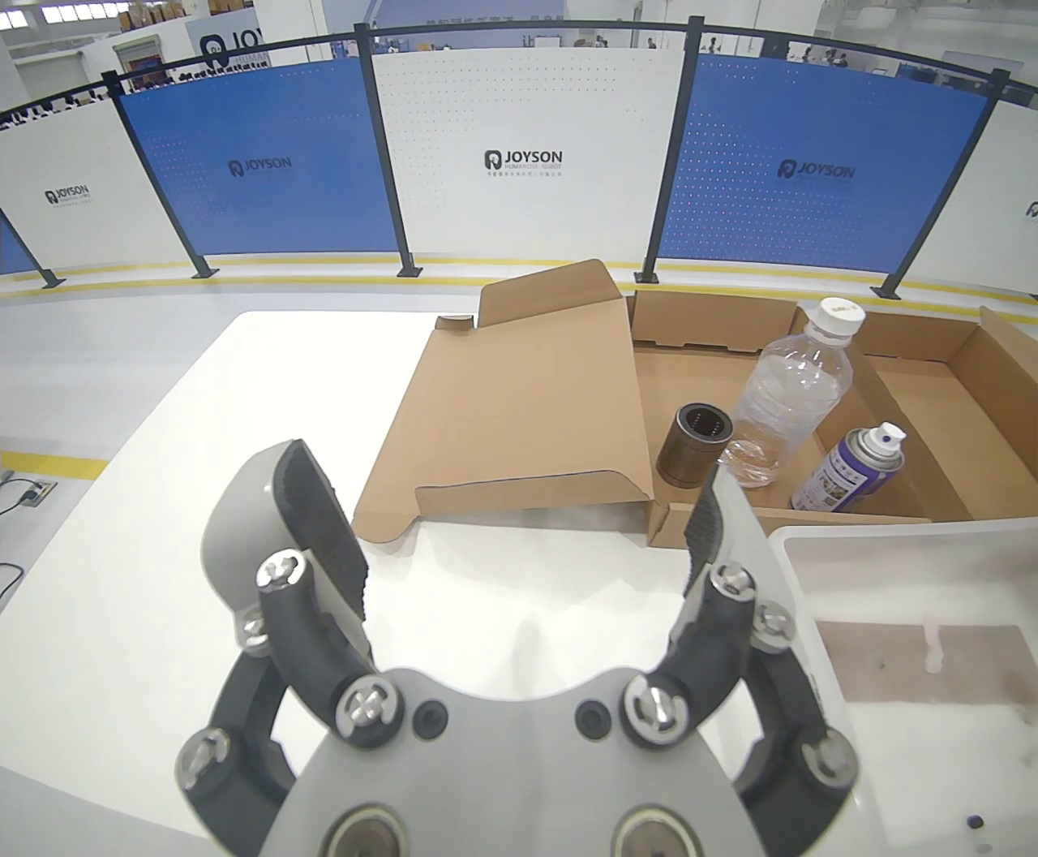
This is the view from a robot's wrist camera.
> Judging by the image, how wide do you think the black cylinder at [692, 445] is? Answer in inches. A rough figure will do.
2 in
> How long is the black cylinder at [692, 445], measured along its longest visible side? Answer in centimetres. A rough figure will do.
8 cm
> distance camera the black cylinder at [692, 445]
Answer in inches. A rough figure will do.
13 in
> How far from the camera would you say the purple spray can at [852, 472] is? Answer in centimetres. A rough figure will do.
29 cm
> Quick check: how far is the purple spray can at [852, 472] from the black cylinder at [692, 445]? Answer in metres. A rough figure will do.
0.12 m
